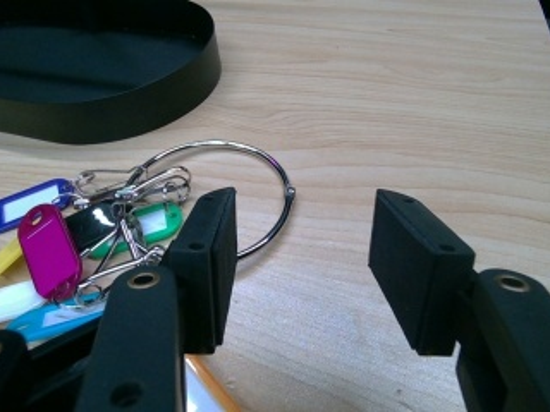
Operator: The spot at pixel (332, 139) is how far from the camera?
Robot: 220mm.
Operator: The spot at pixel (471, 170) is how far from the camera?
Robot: 196mm.
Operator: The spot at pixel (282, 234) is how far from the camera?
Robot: 176mm.
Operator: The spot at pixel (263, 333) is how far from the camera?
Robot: 144mm.
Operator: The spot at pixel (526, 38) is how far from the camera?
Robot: 288mm.
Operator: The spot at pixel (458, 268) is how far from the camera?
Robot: 73mm.
